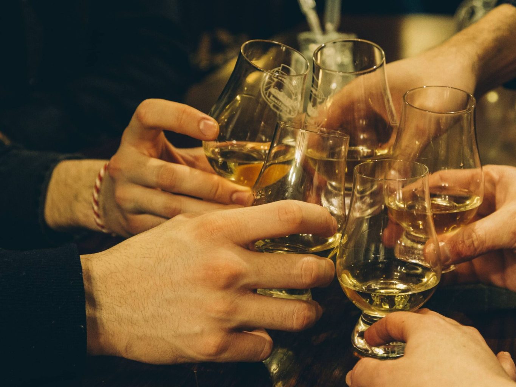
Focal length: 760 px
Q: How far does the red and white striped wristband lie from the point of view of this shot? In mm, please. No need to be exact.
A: The picture puts the red and white striped wristband at a depth of 589 mm.
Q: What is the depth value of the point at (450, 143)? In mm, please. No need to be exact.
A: The point at (450, 143) has a depth from the camera of 489 mm.
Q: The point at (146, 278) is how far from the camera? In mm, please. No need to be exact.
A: Measured from the camera, the point at (146, 278) is 432 mm away.
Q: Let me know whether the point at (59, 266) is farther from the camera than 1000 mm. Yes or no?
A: no
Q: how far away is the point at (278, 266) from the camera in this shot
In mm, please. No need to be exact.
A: In this image, the depth of the point at (278, 266) is roughly 425 mm.
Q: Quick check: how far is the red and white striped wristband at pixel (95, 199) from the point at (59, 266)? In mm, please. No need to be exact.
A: Measured point to point, the red and white striped wristband at pixel (95, 199) and the point at (59, 266) are 170 mm apart.
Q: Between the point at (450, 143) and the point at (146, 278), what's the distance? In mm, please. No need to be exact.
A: The segment joining the point at (450, 143) and the point at (146, 278) has a length of 206 mm.
